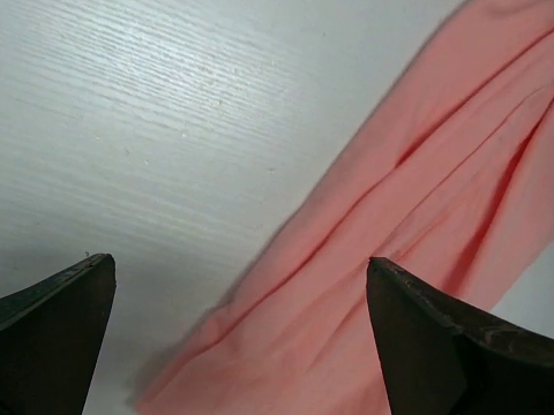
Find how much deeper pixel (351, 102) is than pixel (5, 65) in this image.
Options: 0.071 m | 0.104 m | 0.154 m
0.071 m

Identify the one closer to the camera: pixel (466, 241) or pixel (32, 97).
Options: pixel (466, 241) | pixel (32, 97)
pixel (32, 97)

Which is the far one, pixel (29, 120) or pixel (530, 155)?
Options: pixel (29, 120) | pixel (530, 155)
pixel (530, 155)

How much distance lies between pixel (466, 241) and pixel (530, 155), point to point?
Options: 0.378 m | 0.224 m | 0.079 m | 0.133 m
0.079 m

